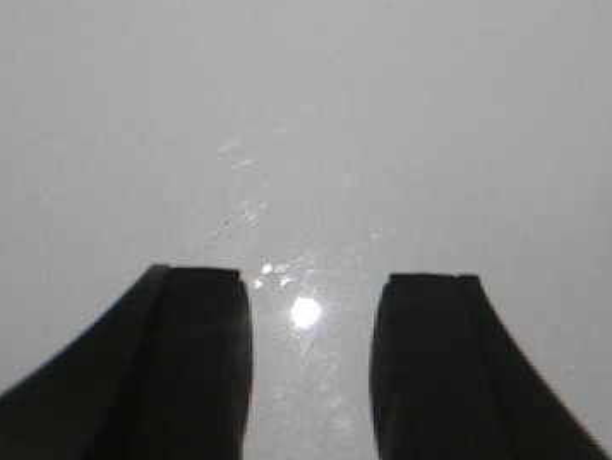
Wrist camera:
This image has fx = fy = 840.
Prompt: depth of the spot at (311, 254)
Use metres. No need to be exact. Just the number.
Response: 0.45

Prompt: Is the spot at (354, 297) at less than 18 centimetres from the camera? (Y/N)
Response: N

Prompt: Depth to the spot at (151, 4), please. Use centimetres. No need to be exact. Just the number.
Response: 59

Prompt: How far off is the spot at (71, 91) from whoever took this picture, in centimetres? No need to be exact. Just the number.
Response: 55

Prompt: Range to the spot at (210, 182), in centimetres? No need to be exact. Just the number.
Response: 49

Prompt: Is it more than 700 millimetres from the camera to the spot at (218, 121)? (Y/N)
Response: N

